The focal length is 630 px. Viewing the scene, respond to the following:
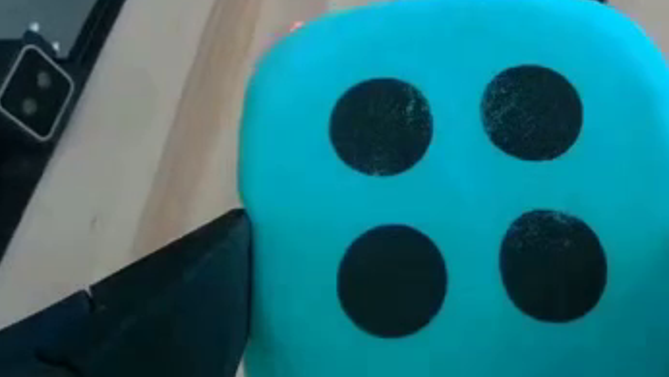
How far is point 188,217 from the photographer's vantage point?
36.1 cm

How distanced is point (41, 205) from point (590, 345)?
1.155ft

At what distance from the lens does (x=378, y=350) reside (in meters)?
0.100

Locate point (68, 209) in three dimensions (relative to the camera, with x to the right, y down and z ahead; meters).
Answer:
(-0.146, 0.011, 0.377)

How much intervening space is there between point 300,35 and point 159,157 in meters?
0.289

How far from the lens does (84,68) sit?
42.0 centimetres

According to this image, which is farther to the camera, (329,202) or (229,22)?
(229,22)

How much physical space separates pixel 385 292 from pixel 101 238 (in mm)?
296

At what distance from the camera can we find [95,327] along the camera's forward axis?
0.071m

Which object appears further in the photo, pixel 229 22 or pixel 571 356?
pixel 229 22

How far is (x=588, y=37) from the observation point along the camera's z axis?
10.0 cm

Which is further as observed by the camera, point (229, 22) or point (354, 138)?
point (229, 22)

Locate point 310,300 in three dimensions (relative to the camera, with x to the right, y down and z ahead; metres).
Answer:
(-0.003, 0.017, 0.102)

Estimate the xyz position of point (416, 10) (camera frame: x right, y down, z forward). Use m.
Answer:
(0.014, -0.030, 0.105)

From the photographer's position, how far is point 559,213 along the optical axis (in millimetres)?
96

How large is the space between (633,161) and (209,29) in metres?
0.361

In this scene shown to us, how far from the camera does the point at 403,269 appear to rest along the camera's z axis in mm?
100

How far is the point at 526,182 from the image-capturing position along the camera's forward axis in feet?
0.321

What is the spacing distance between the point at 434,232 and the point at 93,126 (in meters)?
0.343

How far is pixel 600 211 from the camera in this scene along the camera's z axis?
9.5cm

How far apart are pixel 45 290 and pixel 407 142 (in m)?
0.308
